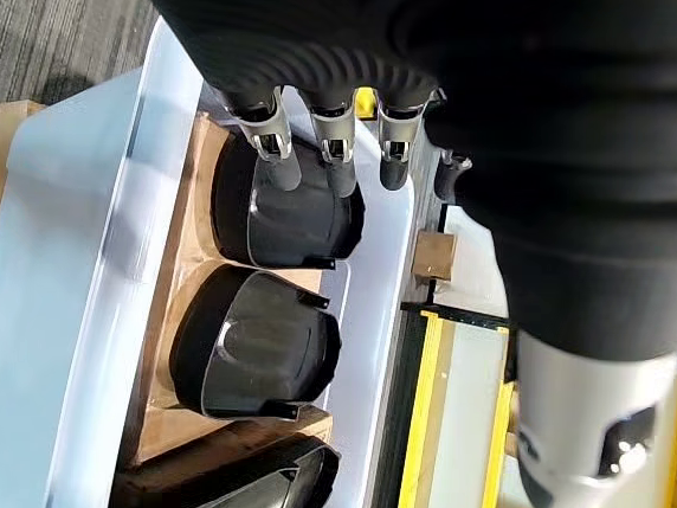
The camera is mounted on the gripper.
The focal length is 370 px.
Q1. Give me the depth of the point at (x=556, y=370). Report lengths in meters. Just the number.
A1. 0.059

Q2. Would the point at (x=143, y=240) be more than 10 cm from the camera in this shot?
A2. yes

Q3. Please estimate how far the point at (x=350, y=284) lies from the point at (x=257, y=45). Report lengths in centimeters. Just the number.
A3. 45.6

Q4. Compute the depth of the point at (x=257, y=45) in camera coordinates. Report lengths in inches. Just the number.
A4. 3.3

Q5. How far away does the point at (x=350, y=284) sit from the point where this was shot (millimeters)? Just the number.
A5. 529

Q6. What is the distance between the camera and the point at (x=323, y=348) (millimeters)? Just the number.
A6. 463

